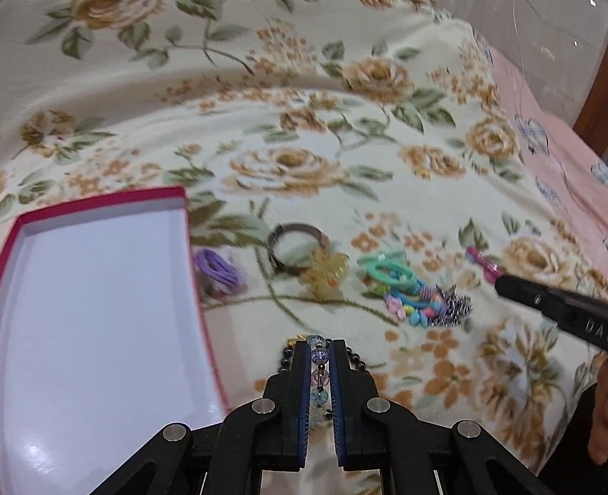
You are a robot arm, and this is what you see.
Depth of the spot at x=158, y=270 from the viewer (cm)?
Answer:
about 23.2 centimetres
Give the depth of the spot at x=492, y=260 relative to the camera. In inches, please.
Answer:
about 11.8 inches
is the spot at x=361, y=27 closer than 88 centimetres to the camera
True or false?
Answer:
true
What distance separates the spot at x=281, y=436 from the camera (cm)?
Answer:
about 6.9 centimetres
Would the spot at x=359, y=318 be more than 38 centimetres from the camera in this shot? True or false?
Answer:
false
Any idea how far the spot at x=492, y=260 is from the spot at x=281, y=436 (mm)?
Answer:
about 332 millimetres
